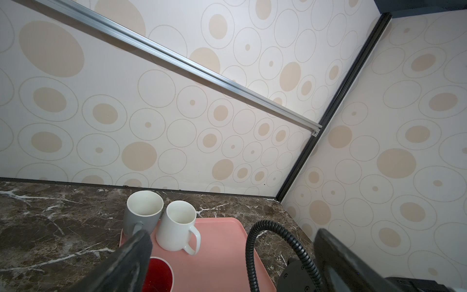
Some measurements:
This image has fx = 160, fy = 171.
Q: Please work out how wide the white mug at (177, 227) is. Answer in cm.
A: 9.4 cm
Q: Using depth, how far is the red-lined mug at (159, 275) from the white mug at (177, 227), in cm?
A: 9.4 cm
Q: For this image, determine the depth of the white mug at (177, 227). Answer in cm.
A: 40.0 cm
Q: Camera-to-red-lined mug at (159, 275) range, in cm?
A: 32.3 cm
